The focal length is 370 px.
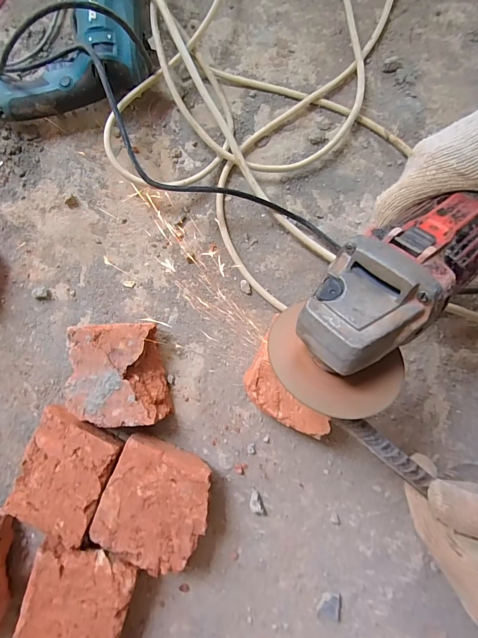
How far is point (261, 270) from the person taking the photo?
453 millimetres

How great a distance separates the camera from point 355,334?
234 millimetres

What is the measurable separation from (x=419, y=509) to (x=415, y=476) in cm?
3.4

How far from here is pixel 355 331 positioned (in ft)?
0.77

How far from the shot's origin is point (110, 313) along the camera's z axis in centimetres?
44.2

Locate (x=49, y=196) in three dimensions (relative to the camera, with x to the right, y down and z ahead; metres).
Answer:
(-0.246, -0.160, 0.421)

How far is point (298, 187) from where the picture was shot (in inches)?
17.68

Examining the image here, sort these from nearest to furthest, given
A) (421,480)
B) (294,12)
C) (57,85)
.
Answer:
(421,480) < (57,85) < (294,12)

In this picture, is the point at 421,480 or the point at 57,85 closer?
the point at 421,480

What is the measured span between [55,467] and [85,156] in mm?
363

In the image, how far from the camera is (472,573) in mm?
306

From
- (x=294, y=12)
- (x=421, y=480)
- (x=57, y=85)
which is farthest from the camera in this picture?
(x=294, y=12)

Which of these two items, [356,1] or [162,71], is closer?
[162,71]

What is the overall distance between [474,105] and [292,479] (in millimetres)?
500

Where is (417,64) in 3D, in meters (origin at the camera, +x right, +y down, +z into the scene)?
(0.226, -0.332, 0.446)

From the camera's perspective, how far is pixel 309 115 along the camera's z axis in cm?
44.4

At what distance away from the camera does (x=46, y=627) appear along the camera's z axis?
39.9 cm

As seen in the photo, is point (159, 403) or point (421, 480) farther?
point (159, 403)

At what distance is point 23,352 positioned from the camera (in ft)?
1.43

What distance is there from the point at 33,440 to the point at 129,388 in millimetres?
113

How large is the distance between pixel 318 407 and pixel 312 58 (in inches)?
17.27

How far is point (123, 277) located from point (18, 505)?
0.26 metres

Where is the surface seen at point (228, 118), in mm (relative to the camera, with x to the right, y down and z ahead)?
(-16, -265, 437)
